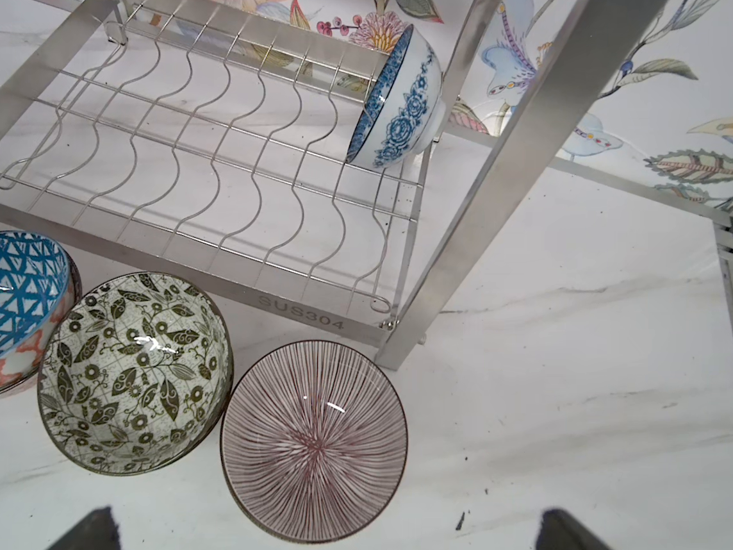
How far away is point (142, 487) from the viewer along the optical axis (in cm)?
28.5

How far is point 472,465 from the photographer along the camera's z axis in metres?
0.339

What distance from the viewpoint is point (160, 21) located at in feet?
1.525

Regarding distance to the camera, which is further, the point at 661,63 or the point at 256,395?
the point at 661,63

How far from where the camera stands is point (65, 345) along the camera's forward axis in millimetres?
258

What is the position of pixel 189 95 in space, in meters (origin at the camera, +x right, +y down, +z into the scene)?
(-0.197, -0.185, 0.462)

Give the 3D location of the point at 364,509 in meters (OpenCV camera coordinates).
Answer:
(-0.003, 0.132, 0.255)

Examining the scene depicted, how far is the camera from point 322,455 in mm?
292

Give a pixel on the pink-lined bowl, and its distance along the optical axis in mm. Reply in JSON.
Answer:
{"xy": [315, 440], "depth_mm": 297}

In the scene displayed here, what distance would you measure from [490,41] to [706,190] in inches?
12.24

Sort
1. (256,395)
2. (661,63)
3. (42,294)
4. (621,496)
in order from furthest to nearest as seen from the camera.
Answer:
(661,63) > (621,496) > (42,294) > (256,395)

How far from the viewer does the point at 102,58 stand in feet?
1.530

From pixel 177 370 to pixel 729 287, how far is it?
1.810 ft

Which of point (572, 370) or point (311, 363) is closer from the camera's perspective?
point (311, 363)

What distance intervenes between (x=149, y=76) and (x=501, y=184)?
442 mm

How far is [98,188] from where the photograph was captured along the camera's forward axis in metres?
0.385

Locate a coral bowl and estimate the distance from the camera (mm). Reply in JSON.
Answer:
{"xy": [18, 370], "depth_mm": 242}

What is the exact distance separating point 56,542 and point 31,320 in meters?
0.297

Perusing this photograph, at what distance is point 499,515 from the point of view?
32.6 cm
